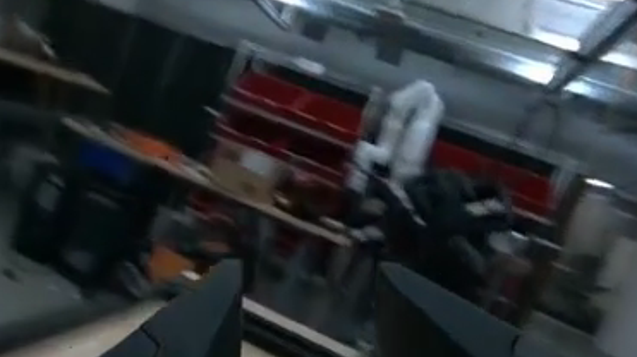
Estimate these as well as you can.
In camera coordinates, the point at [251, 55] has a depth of 4.7 m.
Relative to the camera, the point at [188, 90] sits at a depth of 4.7 m.
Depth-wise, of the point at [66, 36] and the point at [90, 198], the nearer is the point at [90, 198].
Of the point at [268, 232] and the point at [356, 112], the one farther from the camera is the point at [356, 112].
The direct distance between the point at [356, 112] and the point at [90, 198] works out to 1.9 m.
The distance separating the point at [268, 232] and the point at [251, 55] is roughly 2.0 m.
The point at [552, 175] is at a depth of 4.1 m.
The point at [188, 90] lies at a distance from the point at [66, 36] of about 1.2 m.
